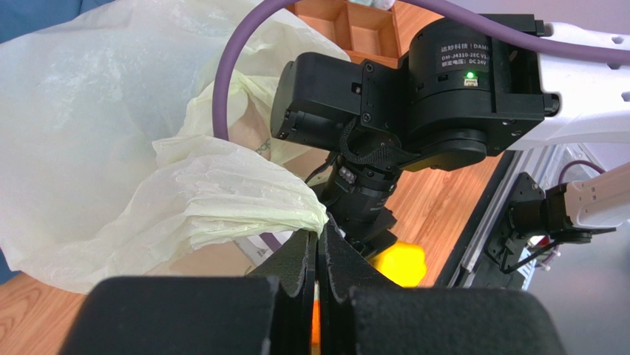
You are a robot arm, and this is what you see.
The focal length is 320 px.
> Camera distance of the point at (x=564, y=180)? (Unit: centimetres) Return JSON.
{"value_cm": 66.8}
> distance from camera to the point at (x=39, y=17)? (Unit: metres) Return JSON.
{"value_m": 0.314}
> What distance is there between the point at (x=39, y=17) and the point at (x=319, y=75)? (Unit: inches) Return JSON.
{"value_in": 12.5}
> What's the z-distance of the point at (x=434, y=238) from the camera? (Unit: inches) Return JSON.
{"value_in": 20.0}
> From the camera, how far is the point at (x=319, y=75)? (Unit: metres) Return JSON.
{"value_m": 0.196}
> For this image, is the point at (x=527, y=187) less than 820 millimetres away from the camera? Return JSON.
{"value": true}
